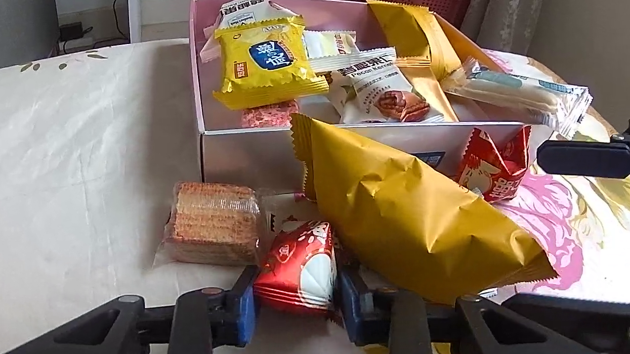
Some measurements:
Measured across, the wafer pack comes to 1.7in.
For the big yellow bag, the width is 1.9in.
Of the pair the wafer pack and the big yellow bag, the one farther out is the wafer pack.
